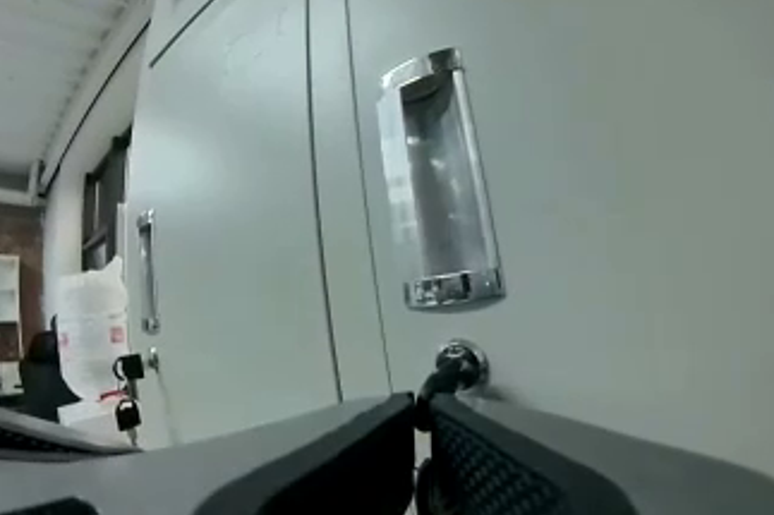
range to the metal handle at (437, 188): 14.6cm
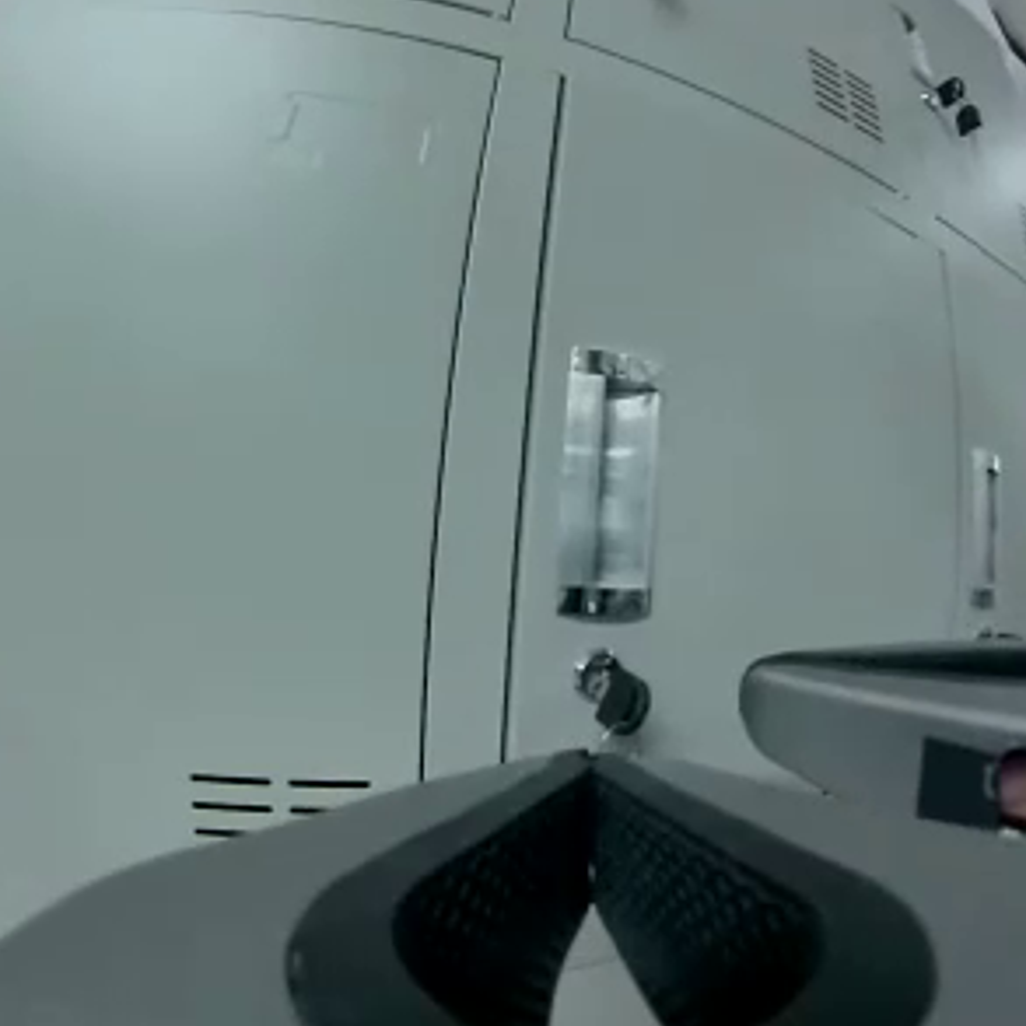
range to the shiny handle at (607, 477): 21.8cm
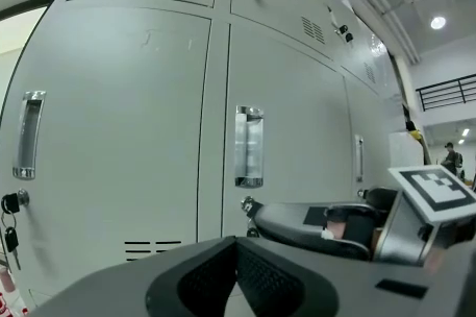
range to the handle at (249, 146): 21.0cm
